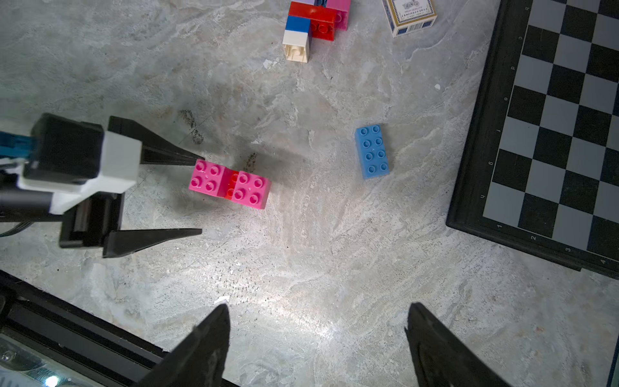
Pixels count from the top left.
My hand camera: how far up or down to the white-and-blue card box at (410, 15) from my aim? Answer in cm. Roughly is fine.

Up 16 cm.

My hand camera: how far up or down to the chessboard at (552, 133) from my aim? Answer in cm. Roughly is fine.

Up 3 cm.

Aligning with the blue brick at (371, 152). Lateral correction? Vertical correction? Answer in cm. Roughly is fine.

Right 7 cm / up 0 cm.

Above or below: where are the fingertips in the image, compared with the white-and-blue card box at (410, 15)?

Below.

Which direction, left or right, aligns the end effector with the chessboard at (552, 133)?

Right.

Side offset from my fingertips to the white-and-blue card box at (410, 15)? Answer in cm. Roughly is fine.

Right 13 cm.

